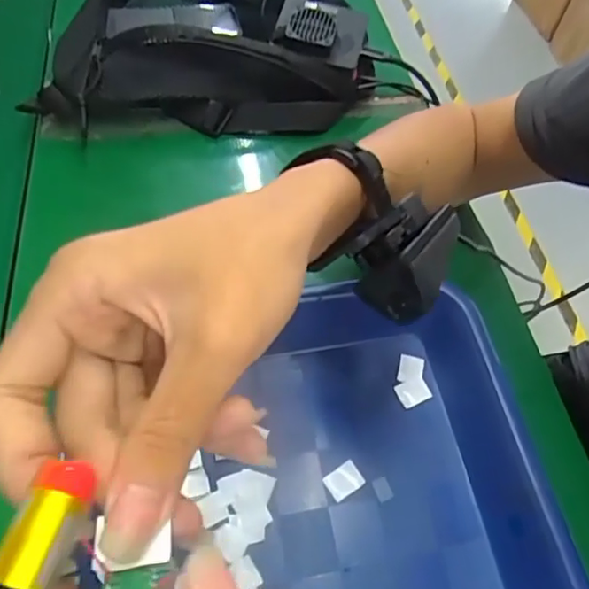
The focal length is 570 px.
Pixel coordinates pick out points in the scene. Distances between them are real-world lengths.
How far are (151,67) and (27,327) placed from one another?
0.348 metres

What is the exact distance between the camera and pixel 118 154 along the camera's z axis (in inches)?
18.34

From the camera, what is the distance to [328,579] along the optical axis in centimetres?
30.5

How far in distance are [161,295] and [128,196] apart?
29.0 cm

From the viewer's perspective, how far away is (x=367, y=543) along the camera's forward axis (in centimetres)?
31.4

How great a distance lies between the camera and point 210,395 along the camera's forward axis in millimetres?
172

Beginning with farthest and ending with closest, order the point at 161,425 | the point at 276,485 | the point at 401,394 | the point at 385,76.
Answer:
the point at 385,76 > the point at 401,394 > the point at 276,485 > the point at 161,425

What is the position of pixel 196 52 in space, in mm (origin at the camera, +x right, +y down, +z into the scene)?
(-80, -197, 447)

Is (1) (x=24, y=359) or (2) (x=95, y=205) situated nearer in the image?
(1) (x=24, y=359)

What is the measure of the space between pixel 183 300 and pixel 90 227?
0.951 ft

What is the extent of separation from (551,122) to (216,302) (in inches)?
9.02

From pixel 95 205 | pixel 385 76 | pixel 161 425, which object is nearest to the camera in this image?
pixel 161 425

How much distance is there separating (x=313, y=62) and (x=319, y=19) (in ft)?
0.128

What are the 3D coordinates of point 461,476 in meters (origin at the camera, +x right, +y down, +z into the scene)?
(0.095, 0.102, 0.331)

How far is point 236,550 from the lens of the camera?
1.011 feet

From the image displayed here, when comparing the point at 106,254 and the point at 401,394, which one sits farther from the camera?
the point at 401,394

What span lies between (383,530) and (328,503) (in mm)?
33

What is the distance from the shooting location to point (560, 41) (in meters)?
1.864

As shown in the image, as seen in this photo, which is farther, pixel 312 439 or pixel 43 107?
pixel 43 107

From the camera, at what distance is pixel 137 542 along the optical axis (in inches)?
6.38

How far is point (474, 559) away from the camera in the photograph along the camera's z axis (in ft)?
1.020

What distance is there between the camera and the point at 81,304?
17.2 centimetres

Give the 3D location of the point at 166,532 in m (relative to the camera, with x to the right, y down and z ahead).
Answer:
(-0.036, 0.066, 0.168)
